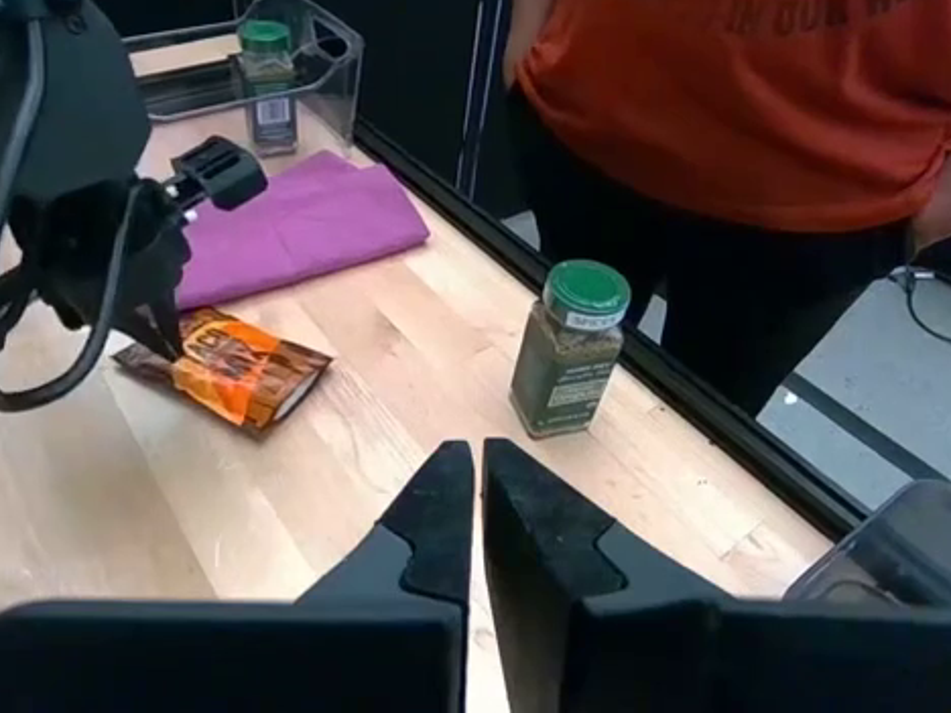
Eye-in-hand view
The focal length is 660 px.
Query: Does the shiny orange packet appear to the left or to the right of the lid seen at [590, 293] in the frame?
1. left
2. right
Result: 1.
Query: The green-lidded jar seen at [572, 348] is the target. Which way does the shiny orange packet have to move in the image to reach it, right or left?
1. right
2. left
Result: 1.
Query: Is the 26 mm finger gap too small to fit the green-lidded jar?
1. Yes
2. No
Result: 1.
